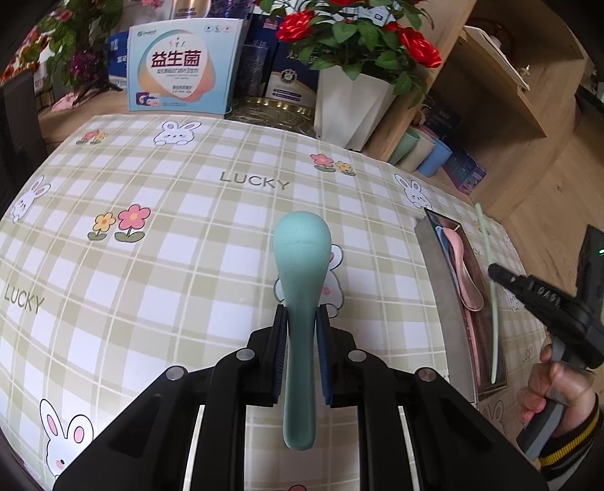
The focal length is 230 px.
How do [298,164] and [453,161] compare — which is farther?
[453,161]

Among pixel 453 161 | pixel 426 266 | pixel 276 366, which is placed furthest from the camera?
pixel 453 161

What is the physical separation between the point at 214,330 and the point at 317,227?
11.8cm

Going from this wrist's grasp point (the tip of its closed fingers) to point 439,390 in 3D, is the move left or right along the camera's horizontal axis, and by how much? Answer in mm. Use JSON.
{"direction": "right", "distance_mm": 46}

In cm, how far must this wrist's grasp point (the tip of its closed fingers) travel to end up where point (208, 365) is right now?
9.4

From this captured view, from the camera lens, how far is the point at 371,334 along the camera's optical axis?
21.4 cm

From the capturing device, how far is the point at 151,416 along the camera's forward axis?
4.7 centimetres

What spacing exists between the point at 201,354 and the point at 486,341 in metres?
0.354

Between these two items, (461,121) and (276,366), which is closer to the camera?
(276,366)

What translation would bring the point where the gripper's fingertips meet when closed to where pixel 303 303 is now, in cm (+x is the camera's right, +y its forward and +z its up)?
(0.2, -0.7, 0.7)

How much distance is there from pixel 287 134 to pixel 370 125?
0.170 meters

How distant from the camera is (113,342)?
136 mm

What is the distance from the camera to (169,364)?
14.6 centimetres

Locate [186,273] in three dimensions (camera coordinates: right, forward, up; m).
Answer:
(-0.105, 0.195, -0.020)

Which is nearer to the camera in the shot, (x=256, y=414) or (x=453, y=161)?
(x=256, y=414)

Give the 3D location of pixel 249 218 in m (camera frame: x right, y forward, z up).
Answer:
(-0.057, 0.254, 0.037)

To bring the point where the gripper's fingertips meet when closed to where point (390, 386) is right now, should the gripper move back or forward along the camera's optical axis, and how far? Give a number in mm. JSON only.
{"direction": "back", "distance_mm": 69}

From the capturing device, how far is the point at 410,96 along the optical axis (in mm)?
308

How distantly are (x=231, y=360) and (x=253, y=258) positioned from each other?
0.157m

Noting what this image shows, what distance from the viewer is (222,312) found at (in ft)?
0.610

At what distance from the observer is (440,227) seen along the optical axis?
319 millimetres

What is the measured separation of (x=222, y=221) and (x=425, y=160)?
0.550m

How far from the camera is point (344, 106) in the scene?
1.213 feet

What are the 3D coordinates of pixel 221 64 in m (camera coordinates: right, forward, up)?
(-0.162, 0.344, 0.384)

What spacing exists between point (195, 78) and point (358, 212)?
1.455 feet

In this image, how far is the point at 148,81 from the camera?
1.104 feet

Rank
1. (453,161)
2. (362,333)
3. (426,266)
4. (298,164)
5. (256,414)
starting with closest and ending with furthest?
(256,414) < (362,333) < (426,266) < (298,164) < (453,161)
